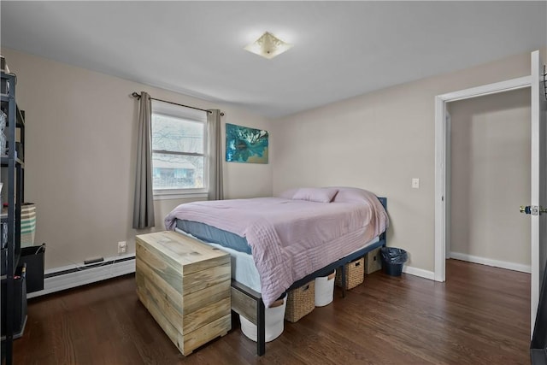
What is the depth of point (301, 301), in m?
1.95
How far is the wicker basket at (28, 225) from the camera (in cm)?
195.4
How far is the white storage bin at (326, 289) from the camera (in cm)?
216.2
